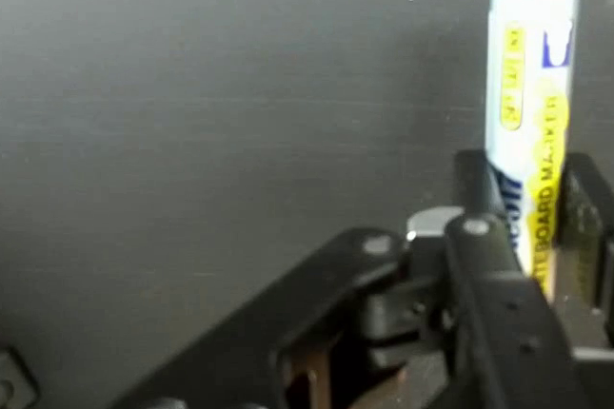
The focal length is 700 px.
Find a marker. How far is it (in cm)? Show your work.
Pixel: (533, 71)
Opposite edges: (484, 122), (567, 129)
Size in the image = √((567 − 484)² + (129 − 122)²) = 83 px
Real size ≈ 1.8 cm
Distance from the camera = focal length × real size ÷ size in the image = 700 × 1.8 ÷ 83 = 15.2 cm
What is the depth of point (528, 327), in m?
0.093
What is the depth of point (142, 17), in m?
0.219
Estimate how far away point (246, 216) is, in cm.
24.0
